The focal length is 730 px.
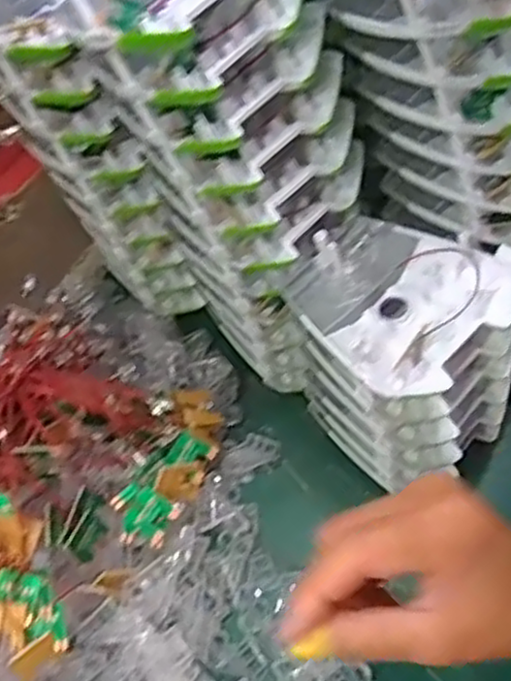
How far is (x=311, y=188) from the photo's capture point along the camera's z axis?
41.7 cm

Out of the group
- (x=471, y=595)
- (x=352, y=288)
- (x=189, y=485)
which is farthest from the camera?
(x=189, y=485)

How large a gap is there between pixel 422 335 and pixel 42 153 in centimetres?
26.0

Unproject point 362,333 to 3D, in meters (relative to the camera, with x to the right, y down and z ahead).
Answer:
(0.056, -0.002, 0.379)

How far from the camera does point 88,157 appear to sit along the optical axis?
0.448 metres

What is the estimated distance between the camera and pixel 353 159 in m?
0.408

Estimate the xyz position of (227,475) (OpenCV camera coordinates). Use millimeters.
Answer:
(-18, 92, 478)

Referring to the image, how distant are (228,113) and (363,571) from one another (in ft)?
0.724

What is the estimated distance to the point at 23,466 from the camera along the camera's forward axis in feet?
1.325

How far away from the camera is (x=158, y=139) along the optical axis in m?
0.361

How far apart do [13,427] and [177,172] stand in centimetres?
17.1

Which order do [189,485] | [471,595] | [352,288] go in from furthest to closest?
[189,485] > [352,288] > [471,595]

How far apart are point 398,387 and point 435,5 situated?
0.570 ft

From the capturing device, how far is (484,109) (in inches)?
13.99

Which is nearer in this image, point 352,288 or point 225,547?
point 352,288

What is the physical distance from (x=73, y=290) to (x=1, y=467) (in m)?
0.193

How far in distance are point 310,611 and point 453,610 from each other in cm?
5.5

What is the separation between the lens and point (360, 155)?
40.6 centimetres

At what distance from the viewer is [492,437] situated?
1.506 feet

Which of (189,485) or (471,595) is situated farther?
(189,485)

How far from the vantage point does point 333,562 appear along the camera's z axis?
10.55 inches

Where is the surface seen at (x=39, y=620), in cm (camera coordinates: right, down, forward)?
(-11.5, 15.1, 38.0)
